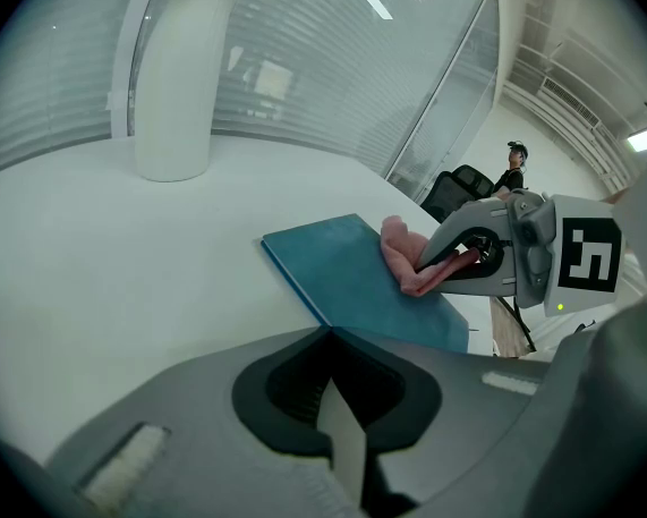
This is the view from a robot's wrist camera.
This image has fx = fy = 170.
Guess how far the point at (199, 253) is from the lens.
12.3 cm
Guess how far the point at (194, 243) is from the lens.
12.6 cm
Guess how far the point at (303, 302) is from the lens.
13.6 cm
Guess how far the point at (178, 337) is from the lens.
8.2 cm
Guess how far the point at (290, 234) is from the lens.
16.9 cm
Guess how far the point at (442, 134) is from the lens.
96.1 cm
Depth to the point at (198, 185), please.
17.2 cm
